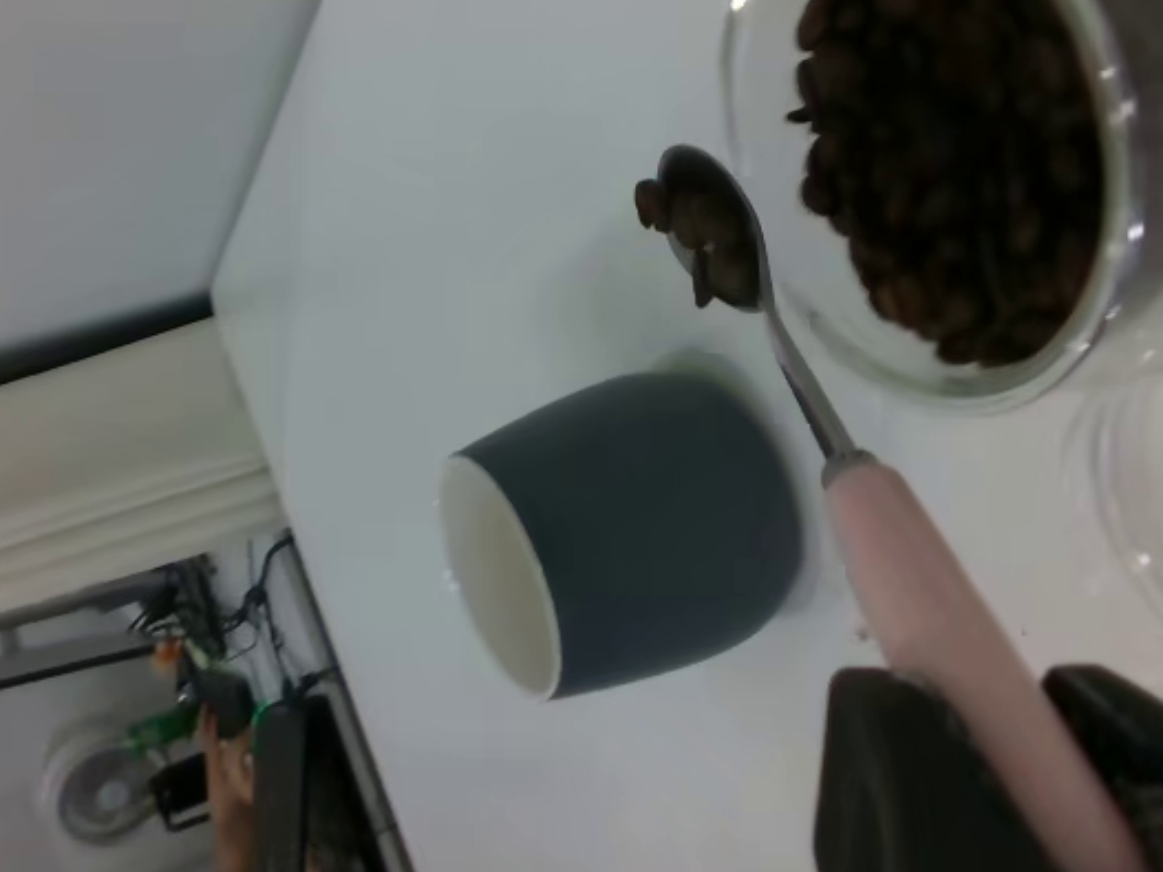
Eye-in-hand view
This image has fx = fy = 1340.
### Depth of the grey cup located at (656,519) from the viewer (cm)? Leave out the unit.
37.7

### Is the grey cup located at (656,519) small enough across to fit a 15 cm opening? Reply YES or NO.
YES

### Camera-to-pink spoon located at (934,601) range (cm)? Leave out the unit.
12.2

